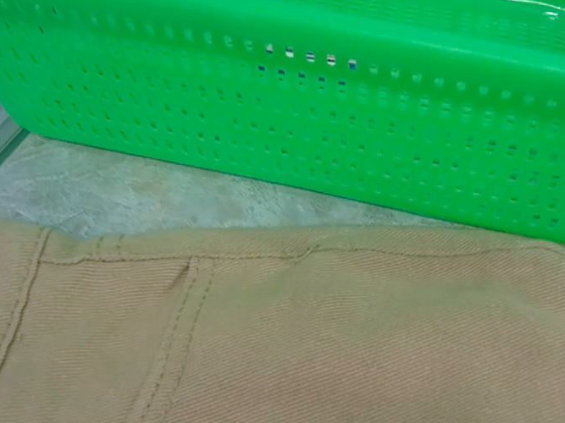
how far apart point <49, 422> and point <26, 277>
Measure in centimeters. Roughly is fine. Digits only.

7

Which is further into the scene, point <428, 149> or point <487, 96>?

point <428, 149>

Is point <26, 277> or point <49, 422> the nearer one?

point <49, 422>

